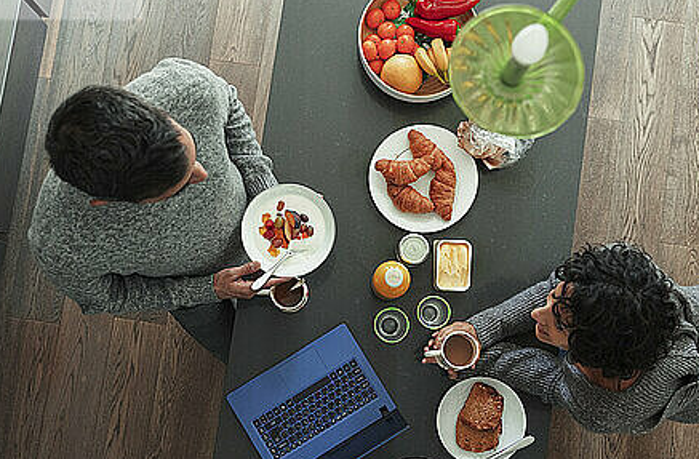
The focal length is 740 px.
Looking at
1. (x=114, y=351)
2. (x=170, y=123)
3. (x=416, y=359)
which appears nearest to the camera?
(x=170, y=123)

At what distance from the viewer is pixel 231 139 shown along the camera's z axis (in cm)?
170

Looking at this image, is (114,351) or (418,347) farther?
(114,351)

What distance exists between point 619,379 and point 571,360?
108 millimetres

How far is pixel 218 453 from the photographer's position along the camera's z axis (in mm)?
1607

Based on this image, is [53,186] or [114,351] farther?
[114,351]

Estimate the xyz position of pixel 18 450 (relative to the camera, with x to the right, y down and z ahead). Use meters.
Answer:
(-1.06, 0.70, 2.43)

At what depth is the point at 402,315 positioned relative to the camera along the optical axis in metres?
1.66

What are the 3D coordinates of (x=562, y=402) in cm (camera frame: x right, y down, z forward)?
(47, 38, 161)

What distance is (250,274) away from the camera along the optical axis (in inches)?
66.0

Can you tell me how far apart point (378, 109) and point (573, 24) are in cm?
50

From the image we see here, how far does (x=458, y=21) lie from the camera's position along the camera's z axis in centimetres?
167

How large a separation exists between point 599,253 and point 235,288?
0.79m

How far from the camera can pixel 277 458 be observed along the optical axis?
1.59 meters

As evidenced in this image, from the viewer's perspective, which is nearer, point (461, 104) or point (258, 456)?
point (461, 104)

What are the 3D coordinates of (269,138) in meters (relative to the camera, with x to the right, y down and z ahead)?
(-0.18, -0.21, 1.72)

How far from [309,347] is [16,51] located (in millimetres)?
1432

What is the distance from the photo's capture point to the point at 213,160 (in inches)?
62.7

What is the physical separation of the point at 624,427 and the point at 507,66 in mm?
1123

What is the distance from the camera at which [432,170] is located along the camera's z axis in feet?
5.46

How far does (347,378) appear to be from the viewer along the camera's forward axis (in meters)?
1.63

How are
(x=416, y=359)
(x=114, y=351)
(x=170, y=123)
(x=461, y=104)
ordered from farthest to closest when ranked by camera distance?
1. (x=114, y=351)
2. (x=416, y=359)
3. (x=170, y=123)
4. (x=461, y=104)

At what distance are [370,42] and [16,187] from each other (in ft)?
4.81
